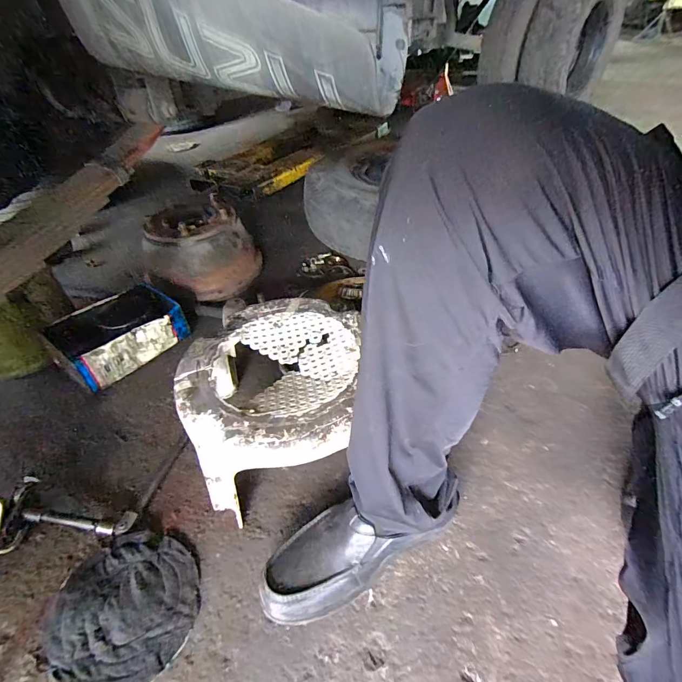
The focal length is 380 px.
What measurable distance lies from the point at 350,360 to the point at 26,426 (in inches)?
25.93

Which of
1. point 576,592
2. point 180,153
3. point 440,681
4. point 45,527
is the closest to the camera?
point 440,681

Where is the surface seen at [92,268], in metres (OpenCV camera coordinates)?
(-0.805, -0.233, 1.214)

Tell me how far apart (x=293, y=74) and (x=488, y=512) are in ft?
2.110

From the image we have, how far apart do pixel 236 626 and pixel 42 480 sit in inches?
17.26

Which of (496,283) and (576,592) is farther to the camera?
(576,592)

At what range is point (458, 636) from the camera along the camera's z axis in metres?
0.471

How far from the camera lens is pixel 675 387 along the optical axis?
0.287 meters

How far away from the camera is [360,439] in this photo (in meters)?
0.384

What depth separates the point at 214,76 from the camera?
0.470 meters

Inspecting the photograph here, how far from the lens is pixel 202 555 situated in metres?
0.557

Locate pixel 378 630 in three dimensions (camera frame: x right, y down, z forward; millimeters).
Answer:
(48, 369, 478)

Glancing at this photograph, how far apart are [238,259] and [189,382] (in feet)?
1.984

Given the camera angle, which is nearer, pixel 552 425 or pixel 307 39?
pixel 307 39

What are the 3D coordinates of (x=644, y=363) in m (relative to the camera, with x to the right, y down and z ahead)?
(0.239, 0.018, 0.295)

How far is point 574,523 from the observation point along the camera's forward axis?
56.9 centimetres

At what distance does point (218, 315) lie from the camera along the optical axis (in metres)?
1.002

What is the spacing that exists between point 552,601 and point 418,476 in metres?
0.261

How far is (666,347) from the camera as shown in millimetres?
278

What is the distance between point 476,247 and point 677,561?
0.927ft

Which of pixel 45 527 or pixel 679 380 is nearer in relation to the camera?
pixel 679 380

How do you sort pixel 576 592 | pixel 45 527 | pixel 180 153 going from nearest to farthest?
pixel 576 592, pixel 45 527, pixel 180 153

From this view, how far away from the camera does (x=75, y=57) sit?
62.4 cm
